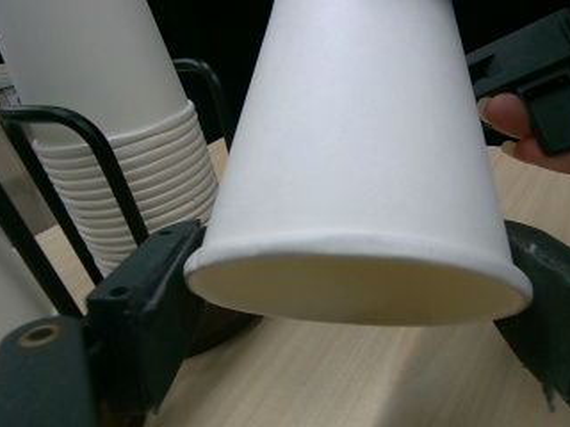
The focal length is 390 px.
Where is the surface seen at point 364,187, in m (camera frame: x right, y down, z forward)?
(0.013, -0.004, 0.060)

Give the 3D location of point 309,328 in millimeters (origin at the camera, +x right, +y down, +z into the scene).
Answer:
(13, 59, 200)

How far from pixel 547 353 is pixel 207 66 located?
0.598ft

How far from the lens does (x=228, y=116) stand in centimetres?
19.9

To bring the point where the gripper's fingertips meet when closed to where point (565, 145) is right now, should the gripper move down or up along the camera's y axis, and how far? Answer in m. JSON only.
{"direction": "up", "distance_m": 0.031}

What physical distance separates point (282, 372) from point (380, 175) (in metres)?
0.14

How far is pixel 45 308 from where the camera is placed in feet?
0.50

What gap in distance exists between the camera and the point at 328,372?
0.572 feet

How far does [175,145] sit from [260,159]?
0.393ft

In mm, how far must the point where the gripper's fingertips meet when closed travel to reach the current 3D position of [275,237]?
56

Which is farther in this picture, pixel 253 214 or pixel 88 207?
pixel 88 207

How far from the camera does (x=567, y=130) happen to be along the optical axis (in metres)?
0.13

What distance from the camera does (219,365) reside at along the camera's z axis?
0.626 ft

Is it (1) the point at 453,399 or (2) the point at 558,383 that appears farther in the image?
(1) the point at 453,399

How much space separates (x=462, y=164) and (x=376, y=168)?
0.02 metres

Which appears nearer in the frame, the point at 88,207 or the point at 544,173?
the point at 88,207

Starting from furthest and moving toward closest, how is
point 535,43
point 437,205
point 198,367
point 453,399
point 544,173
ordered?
point 544,173 → point 198,367 → point 453,399 → point 535,43 → point 437,205

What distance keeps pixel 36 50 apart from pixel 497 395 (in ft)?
0.73

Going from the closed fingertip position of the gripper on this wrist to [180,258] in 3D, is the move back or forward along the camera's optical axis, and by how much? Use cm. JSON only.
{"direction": "back", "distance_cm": 2.9}

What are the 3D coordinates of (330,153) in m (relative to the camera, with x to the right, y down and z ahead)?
(0.008, -0.010, 0.064)

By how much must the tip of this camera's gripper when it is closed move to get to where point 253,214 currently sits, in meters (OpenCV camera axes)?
(-0.023, -0.007, -0.047)

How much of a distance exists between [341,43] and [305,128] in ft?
0.07

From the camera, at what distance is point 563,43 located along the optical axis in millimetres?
125

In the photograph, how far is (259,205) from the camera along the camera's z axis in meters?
0.07

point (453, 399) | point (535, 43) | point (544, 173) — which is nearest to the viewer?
point (535, 43)

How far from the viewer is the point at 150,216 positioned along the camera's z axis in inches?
7.15

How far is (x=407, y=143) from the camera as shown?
0.06 m
